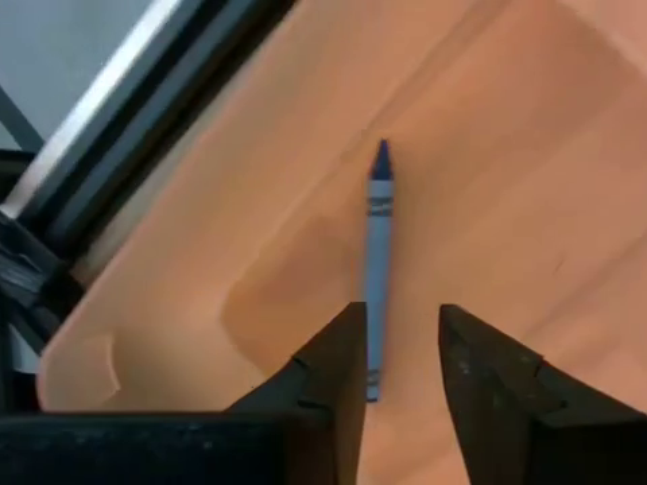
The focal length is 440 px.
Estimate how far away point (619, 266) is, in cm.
13.9
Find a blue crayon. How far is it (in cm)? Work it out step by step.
Pixel: (380, 189)
Edges: (373, 400), (382, 141)
Size in pixels = √((382 − 373)² + (400 − 141)²) = 259 px
Actual size ≈ 9.3 cm
Depth = focal length × actual size / size in pixels = 440 × 9.3 / 259 = 15.8 cm
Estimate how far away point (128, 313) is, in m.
0.132
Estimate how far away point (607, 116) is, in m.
0.134
